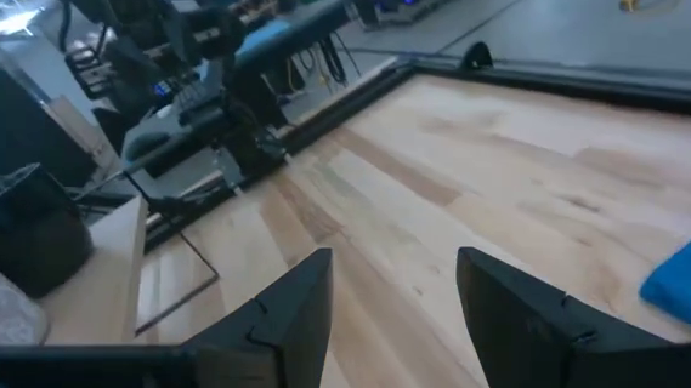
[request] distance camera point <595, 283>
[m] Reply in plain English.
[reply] Looking through the camera, point <595, 283> is about 0.285 m away.
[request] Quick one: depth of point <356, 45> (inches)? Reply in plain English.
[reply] The distance between the lens and point <356, 45> is 177.6 in.
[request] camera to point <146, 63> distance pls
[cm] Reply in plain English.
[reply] The camera sees point <146, 63> at a depth of 46.8 cm.
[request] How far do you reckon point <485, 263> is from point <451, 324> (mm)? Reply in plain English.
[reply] The segment joining point <485, 263> and point <451, 324> has a length of 248 mm.
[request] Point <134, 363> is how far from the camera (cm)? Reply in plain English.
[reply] Point <134, 363> sits 3.6 cm from the camera.
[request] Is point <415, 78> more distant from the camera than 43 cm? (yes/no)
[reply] yes
